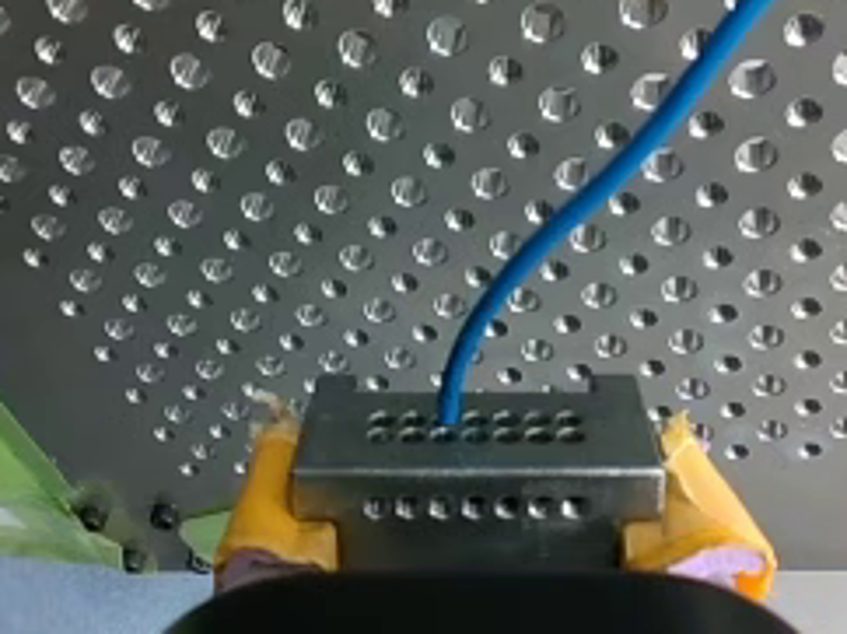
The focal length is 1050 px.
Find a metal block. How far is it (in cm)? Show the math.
Location: (498, 492)
Endpoints: (295, 472), (663, 472)
Span in the image = 663 - 295 = 368 px
True span ≈ 4.0 cm
Depth = focal length * true span / span in the image = 1050 * 4.0 / 368 = 11.4 cm
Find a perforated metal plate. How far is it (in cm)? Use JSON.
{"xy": [201, 99], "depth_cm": 24.4}
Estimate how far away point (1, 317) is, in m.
0.315
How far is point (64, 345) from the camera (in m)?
0.322
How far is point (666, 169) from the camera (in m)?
0.246
